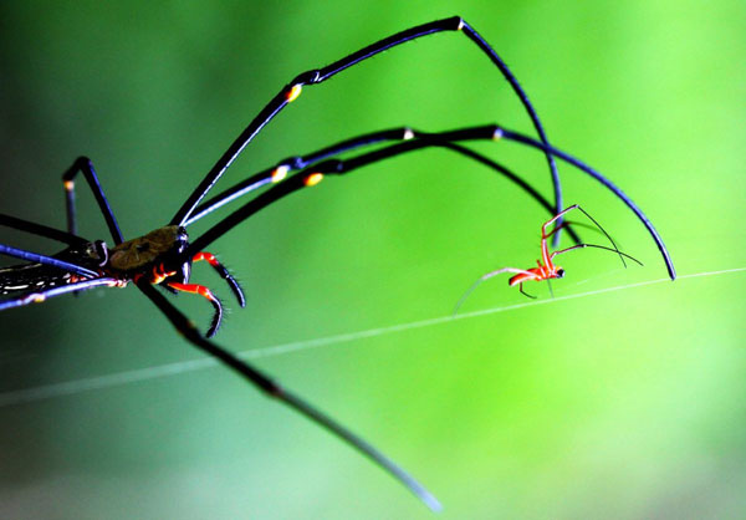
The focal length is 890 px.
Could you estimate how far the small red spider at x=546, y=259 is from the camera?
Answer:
I'd estimate 0.114 meters.
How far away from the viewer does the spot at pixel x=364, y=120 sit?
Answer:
The spot at pixel x=364, y=120 sits about 0.169 meters away.
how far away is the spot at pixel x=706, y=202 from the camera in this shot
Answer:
Estimated at 0.137 meters.
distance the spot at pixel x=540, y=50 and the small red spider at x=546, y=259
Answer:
Looks like 0.054 meters.
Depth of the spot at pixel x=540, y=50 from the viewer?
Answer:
It's 0.154 meters away.
